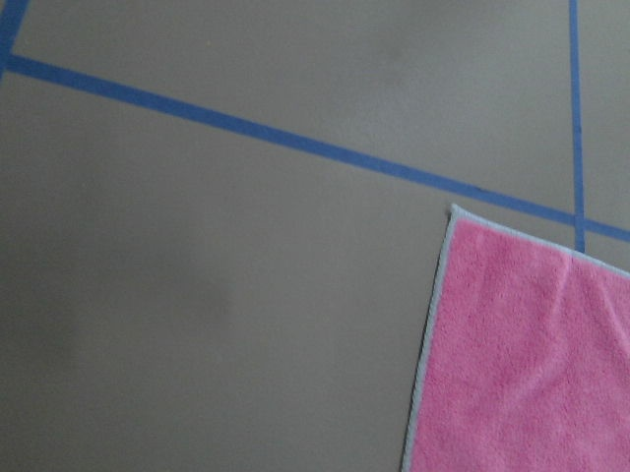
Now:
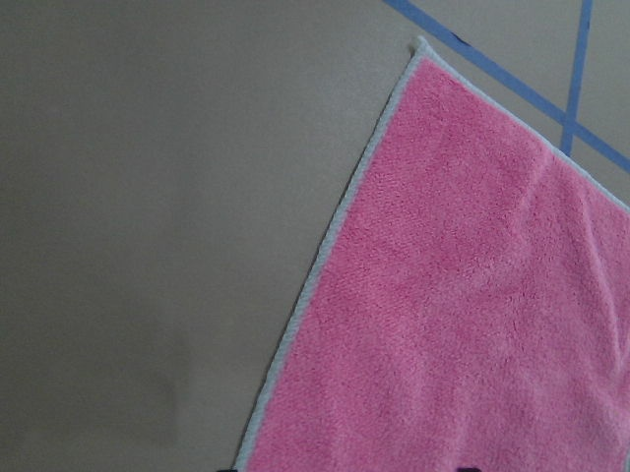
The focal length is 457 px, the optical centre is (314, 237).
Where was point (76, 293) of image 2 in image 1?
out of view
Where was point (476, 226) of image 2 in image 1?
[523, 341]
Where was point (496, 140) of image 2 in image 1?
[525, 264]
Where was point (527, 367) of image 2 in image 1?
[580, 438]
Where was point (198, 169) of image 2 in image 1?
[322, 370]
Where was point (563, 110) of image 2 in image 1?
[572, 213]
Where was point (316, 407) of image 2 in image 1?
out of view
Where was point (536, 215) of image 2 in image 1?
[568, 314]
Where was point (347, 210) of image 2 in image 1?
[427, 363]
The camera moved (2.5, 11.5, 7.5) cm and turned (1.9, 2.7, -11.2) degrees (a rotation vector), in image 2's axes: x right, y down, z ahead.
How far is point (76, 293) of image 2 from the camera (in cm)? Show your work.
Same point in image 1: out of view, so can't triangulate
Depth ≈ 17.0 cm
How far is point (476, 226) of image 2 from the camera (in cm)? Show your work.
Same point in image 1: (523, 341)
Lens distortion: small
Corrected for the turn = (523, 341) rotated by (-1.9, -2.7, 11.2) degrees = (474, 391)
Parallax in y = 391 - 226 = 165 px
Pixels from centre = 391 - 237 = 154 px
Depth = (focal length × move down - pixels from centre × move ahead) / parallax = (457 × 11.5 - 154 × 7.5) / 165 = (5255.5 - 1155) / 165 = 4100.5 / 165 = 24.9 cm
